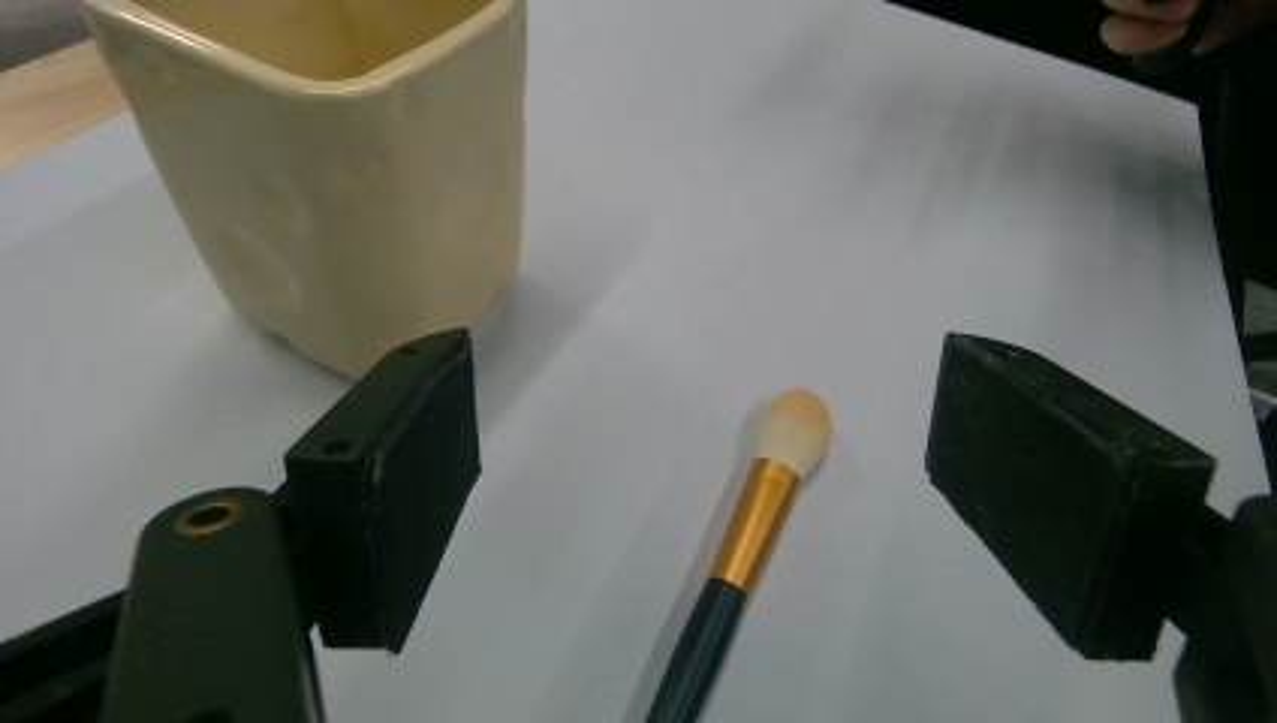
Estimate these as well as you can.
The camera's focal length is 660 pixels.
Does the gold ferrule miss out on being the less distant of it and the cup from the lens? Yes.
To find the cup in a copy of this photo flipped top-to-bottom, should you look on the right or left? Left.
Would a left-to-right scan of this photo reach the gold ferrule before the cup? No.
